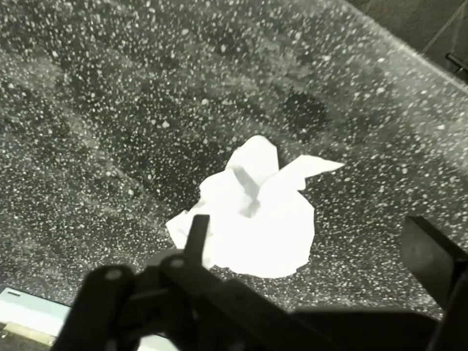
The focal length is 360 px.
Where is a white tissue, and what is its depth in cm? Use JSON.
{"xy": [263, 226], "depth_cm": 30.4}
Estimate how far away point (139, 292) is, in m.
0.11
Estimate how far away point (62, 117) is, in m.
0.29
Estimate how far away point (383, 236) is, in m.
0.29
